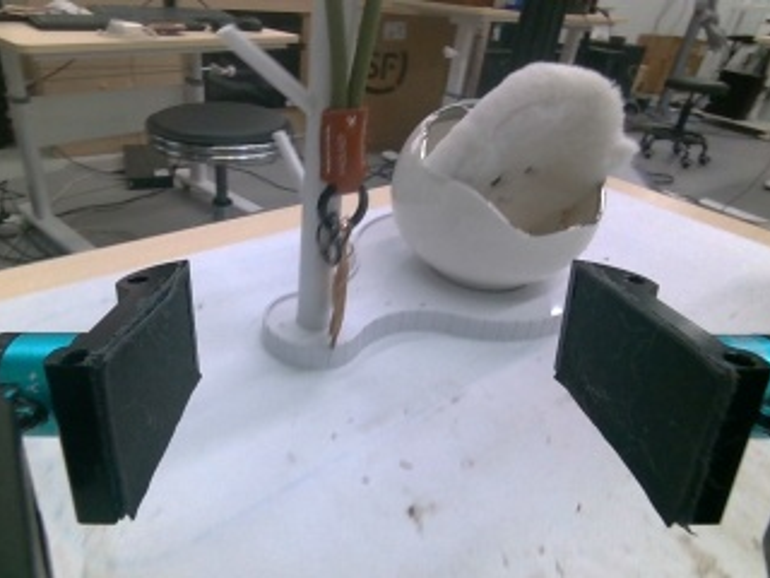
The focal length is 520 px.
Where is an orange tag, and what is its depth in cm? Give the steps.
Position in the image: (345, 121)
Endpoints: (344, 109), (344, 191)
Span in the image = 191 - 109 = 82 px
True span ≈ 3.6 cm
Distance from the camera = focal length · true span / span in the image = 520 · 3.6 / 82 = 22.8 cm
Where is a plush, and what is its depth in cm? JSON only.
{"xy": [535, 148], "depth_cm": 30.0}
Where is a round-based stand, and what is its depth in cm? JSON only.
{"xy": [405, 299], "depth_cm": 33.2}
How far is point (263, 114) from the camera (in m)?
1.189
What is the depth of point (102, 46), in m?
1.141
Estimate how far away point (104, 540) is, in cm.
19.3
